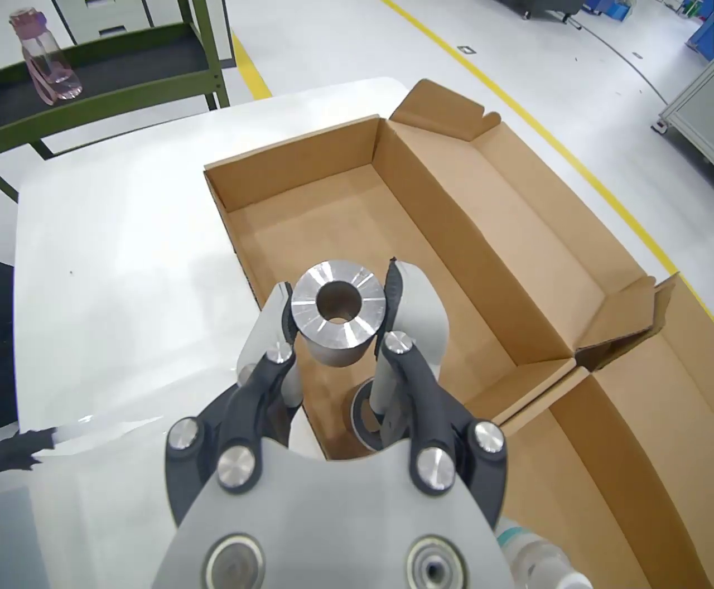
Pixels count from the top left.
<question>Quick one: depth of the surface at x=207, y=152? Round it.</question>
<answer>Somewhere near 0.36 m.</answer>
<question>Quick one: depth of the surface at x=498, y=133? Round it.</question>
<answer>Somewhere near 0.42 m.</answer>
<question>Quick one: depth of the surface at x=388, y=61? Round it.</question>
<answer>Somewhere near 1.65 m.</answer>
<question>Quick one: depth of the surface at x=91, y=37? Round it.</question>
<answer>Somewhere near 1.03 m.</answer>
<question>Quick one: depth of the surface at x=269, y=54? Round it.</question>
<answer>Somewhere near 1.57 m.</answer>
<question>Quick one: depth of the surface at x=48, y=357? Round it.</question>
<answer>Somewhere near 0.25 m.</answer>
